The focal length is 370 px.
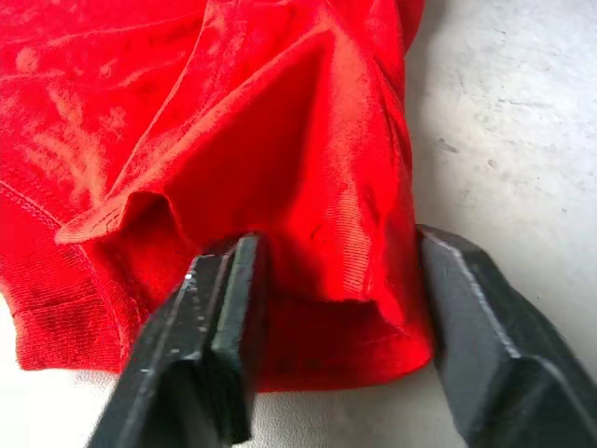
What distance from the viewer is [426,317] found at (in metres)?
0.079

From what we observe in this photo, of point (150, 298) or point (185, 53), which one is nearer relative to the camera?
point (150, 298)

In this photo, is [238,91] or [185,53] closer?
[238,91]

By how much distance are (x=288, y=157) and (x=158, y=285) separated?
1.94 inches

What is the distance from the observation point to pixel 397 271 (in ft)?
0.251

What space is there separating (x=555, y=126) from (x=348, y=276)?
0.366 feet

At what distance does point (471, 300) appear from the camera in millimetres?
66

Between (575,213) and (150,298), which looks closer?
(150,298)

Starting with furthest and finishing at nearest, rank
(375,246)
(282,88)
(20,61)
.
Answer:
(20,61), (282,88), (375,246)

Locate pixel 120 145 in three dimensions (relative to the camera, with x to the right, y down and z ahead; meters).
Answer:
(-0.056, -0.024, 0.114)

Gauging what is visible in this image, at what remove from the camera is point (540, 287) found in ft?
0.343

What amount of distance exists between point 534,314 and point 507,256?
53 millimetres

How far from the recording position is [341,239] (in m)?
0.085

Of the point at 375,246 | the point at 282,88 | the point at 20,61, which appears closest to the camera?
the point at 375,246

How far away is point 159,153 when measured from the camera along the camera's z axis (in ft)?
0.323

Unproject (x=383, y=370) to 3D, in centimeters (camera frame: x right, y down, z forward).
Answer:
(1.9, 3.3, 8.1)

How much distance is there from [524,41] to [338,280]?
5.99 inches

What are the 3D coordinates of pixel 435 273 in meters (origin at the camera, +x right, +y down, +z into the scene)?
(0.029, 0.011, 0.077)

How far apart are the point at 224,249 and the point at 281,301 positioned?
0.022 m

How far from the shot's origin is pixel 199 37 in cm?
13.0

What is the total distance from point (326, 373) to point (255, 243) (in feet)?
0.111

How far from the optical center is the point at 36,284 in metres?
0.095

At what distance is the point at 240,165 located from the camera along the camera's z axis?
0.098 m
